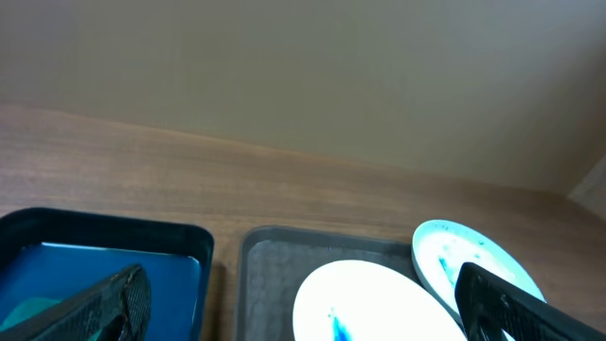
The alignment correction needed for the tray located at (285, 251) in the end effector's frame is 2 centimetres to the left and 19 centimetres down.
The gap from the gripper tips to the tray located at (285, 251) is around 30 centimetres.
